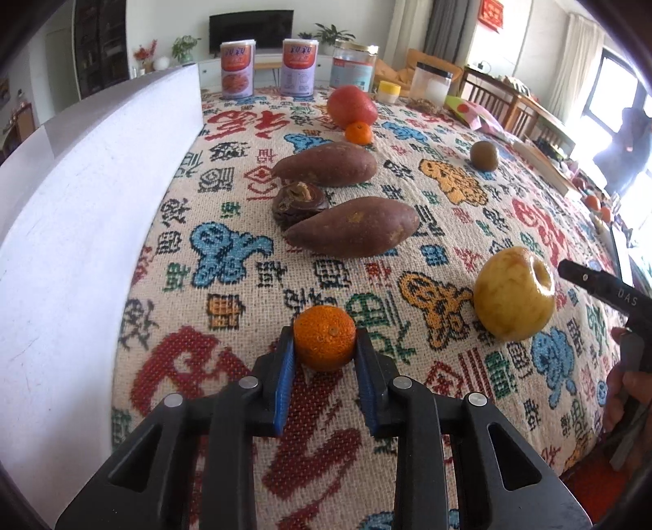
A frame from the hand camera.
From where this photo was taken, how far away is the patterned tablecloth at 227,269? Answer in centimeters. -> 15.5 cm
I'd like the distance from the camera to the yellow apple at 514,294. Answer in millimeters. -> 115 mm
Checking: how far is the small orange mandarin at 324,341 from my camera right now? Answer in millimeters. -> 104 mm
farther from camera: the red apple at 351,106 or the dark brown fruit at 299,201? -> the red apple
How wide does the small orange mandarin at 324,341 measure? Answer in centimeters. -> 2.7 cm
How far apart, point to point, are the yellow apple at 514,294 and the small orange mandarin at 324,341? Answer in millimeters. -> 112 mm
